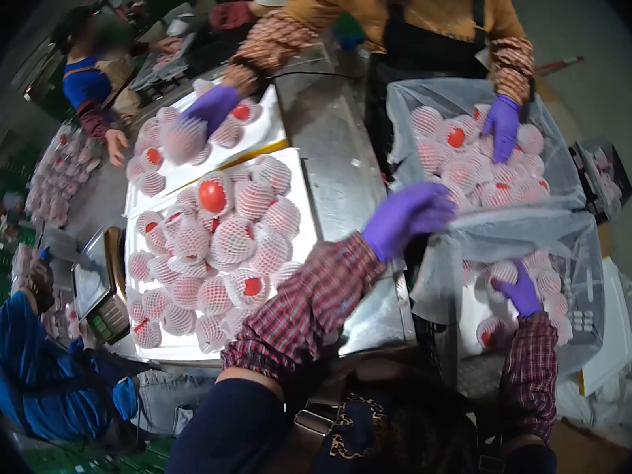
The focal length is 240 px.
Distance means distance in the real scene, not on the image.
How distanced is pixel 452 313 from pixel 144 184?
2.908 feet

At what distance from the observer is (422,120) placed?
505mm

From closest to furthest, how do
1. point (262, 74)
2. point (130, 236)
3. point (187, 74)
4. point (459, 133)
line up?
point (262, 74) < point (459, 133) < point (130, 236) < point (187, 74)

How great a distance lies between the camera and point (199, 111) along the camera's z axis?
0.368 m

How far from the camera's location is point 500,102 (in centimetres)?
37.0

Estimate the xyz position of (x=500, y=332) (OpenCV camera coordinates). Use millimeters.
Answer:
(477, 246, 459)

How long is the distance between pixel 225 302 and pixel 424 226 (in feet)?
1.326

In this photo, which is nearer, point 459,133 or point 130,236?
point 459,133

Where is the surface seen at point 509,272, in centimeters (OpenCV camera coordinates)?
(37.9, 6.9, 36.2)

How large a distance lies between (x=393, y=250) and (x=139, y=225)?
65.4 centimetres

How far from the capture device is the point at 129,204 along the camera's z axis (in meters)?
0.662

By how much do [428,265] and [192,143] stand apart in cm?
48.2

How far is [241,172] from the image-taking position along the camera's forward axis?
0.533 metres

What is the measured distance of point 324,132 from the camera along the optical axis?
64.1 centimetres

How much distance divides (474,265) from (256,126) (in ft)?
2.385

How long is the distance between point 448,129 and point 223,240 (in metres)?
0.556

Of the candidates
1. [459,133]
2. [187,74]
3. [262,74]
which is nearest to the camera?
[262,74]

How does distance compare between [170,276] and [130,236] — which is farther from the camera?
[130,236]

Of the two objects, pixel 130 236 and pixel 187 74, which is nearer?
pixel 130 236

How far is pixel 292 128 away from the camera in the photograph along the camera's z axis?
658mm

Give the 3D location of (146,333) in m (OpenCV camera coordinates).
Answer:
(-0.458, 0.254, 0.495)

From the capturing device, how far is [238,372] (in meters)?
0.228

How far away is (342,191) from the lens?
22.64 inches
